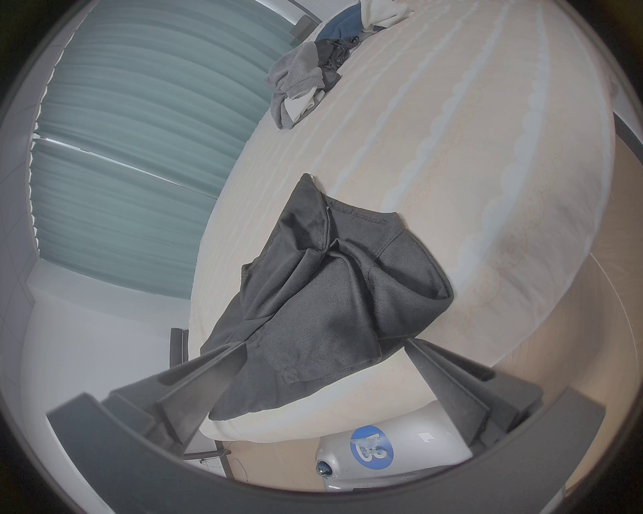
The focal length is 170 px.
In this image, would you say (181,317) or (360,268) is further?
(181,317)

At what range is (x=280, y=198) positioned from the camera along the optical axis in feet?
0.962

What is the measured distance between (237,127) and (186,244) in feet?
4.408

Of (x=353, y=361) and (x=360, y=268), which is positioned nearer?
(x=353, y=361)

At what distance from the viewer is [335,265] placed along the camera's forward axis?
14.6 centimetres

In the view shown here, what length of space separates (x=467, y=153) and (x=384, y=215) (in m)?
0.082

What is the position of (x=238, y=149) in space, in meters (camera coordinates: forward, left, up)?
(1.299, 0.730, 0.953)

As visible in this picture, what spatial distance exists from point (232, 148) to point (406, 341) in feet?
5.766

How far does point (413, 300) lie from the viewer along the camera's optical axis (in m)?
0.092

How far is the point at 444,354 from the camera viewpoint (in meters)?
0.060

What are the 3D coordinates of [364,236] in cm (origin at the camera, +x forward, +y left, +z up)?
(14.3, -3.7, 1.7)

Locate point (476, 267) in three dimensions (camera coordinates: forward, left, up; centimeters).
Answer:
(8.2, -9.2, -0.6)

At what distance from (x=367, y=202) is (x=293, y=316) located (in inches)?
5.05

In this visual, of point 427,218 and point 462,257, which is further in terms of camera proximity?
point 427,218

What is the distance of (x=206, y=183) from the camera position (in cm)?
136.7

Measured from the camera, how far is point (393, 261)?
11.5cm

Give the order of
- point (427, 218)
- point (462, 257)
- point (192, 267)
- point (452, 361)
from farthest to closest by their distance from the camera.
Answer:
1. point (192, 267)
2. point (427, 218)
3. point (462, 257)
4. point (452, 361)

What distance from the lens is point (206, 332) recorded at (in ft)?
1.595

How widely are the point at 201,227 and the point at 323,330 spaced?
2005mm

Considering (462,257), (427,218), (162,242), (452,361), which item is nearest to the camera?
(452,361)

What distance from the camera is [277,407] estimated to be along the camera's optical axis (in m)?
0.165

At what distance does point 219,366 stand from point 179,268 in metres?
2.440

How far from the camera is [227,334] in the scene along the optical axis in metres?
0.277
